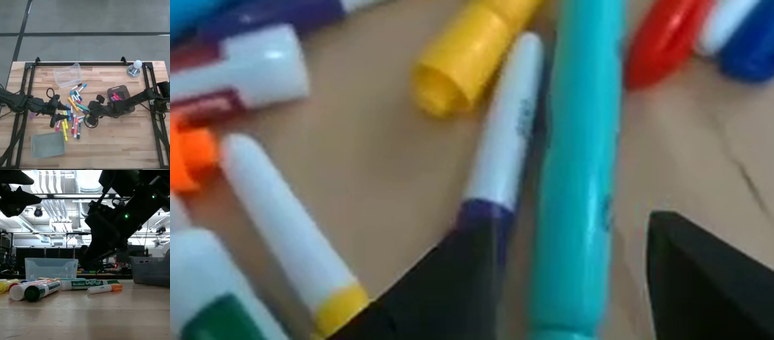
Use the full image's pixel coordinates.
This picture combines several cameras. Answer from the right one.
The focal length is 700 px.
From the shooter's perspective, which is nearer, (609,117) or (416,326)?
(416,326)

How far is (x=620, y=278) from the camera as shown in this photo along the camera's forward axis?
162mm

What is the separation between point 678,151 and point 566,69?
36mm

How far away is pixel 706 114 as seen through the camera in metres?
0.18

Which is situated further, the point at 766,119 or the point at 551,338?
the point at 766,119

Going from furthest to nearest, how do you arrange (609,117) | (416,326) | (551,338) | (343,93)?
(343,93) → (609,117) → (551,338) → (416,326)

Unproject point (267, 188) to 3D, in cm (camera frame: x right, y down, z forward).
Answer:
(-4.7, 0.4, 16.7)

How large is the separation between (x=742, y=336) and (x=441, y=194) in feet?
0.35

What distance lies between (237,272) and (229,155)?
31mm

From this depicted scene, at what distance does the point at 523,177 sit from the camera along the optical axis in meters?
0.17

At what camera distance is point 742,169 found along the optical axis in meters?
0.17

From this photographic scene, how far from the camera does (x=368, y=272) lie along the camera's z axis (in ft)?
0.54

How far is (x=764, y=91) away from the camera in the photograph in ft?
0.60

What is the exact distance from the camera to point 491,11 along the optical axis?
0.592ft

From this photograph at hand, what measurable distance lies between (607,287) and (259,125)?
0.314ft

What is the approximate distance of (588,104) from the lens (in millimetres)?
165

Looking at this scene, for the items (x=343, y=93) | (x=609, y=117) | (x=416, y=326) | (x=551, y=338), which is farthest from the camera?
(x=343, y=93)

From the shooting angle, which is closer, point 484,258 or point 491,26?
point 484,258

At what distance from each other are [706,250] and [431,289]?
0.04 meters

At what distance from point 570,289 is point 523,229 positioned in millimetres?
25

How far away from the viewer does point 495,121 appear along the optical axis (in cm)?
17.1

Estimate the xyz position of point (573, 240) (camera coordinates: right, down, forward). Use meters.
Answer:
(0.022, 0.015, 0.151)

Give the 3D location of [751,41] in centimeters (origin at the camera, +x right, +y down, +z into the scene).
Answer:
(7.4, -3.4, 17.9)
